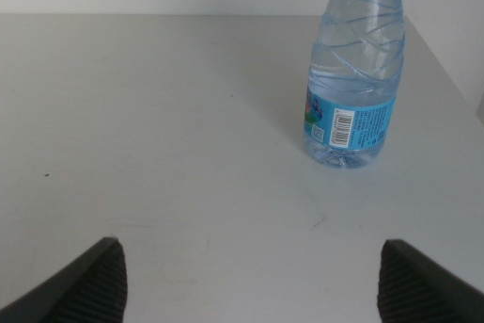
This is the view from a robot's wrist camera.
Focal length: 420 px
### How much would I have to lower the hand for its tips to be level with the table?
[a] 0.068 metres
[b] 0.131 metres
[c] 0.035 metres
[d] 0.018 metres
b

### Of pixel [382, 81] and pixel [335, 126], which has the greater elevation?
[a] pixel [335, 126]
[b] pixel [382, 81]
b

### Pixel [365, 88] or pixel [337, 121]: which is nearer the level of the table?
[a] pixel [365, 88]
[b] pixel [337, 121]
b

